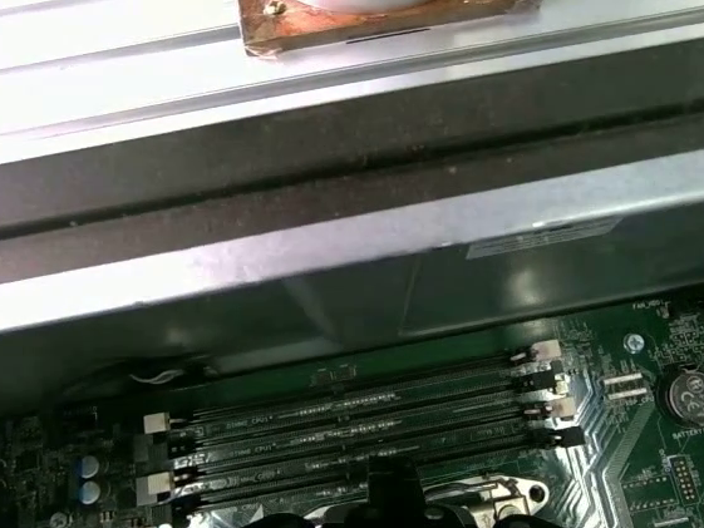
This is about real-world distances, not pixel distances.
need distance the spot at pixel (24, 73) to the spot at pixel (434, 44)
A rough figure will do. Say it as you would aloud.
Twenty-two centimetres
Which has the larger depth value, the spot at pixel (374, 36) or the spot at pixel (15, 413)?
The spot at pixel (374, 36)
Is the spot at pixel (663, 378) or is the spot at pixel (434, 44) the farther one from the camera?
The spot at pixel (434, 44)
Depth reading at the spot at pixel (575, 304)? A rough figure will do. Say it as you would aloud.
Eighteen centimetres
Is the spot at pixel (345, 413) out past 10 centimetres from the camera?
Yep
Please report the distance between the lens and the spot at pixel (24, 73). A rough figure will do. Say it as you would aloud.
Twenty-seven centimetres
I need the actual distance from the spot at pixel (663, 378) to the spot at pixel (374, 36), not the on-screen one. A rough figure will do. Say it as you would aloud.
Twenty-one centimetres
